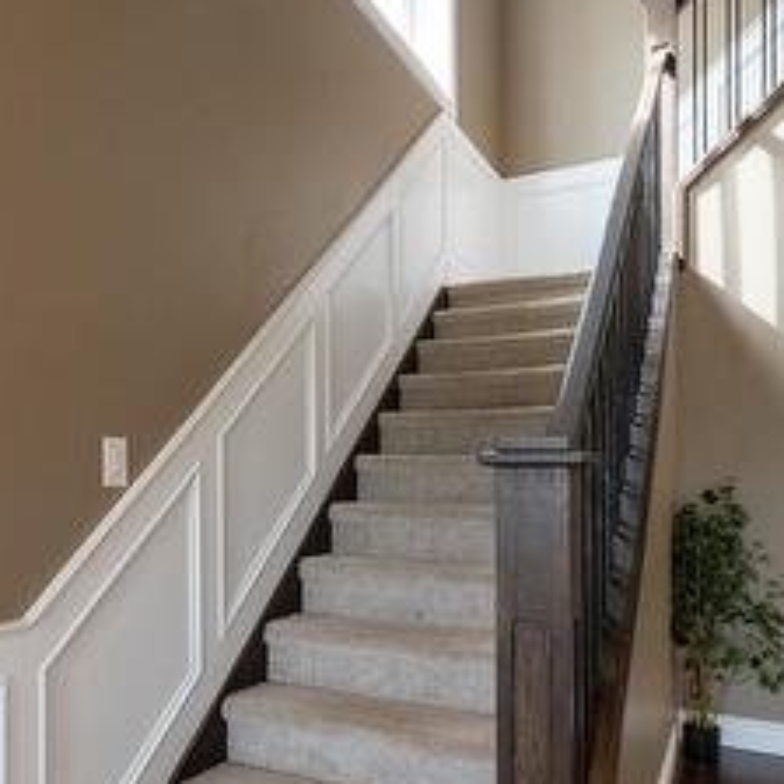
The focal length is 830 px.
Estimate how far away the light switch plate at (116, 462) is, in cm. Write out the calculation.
Edge pixels: (115, 436), (115, 489)
True span: about 13.2 cm
Apparent span = 489 - 436 = 53 px
Distance from the camera = focal length * true span / apparent span = 830 * 13.2 / 53 = 206.7 cm
